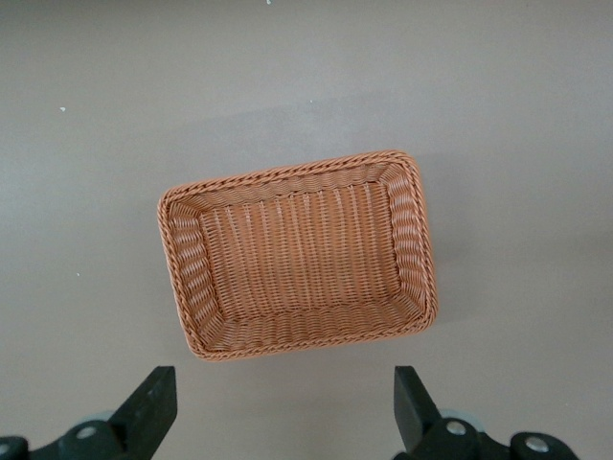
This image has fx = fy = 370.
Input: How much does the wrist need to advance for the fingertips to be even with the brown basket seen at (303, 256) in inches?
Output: Looks like 14.9 inches.
